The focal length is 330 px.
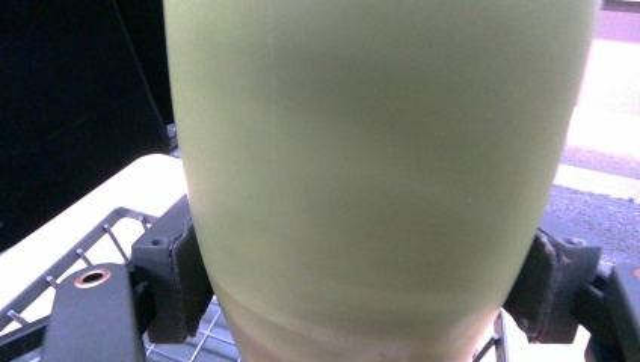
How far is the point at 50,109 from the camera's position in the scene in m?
0.862

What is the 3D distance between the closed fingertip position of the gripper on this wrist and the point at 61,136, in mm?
1088

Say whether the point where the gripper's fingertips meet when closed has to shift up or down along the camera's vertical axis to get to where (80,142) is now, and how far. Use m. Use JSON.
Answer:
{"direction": "up", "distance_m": 0.119}

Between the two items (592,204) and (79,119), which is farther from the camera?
(592,204)

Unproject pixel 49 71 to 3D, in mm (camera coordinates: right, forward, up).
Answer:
(-689, 830, 278)

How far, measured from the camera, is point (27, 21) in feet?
2.509

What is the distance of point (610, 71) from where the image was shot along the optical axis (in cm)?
128.8

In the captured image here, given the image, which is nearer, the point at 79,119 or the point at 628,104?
the point at 79,119

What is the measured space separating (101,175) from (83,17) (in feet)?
1.517

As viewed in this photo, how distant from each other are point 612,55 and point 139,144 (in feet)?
5.783

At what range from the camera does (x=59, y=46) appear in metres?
0.830

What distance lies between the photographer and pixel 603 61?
126.2cm

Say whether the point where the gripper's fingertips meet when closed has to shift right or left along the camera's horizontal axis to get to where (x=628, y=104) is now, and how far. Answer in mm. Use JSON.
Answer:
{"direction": "right", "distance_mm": 1300}

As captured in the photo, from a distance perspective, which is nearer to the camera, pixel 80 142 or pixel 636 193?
pixel 80 142

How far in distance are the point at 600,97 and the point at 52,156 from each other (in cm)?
200.2

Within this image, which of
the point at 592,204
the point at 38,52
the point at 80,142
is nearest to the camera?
the point at 38,52

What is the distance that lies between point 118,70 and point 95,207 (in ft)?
2.584

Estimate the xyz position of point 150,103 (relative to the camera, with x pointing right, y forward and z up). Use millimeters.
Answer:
(-566, 1092, 259)

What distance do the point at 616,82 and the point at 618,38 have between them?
20.4cm

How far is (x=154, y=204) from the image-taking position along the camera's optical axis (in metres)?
0.365

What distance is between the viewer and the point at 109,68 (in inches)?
37.29

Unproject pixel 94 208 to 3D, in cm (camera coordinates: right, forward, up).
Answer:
(-24.9, 36.0, -3.1)

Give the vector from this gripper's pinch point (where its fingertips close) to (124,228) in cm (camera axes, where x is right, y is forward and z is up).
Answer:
(-20.0, 20.8, -4.1)

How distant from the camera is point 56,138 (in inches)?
35.44

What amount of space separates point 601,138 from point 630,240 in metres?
0.556

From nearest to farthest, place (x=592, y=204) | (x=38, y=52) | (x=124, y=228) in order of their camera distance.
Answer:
(x=124, y=228) → (x=38, y=52) → (x=592, y=204)

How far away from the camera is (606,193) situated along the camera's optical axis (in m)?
1.378
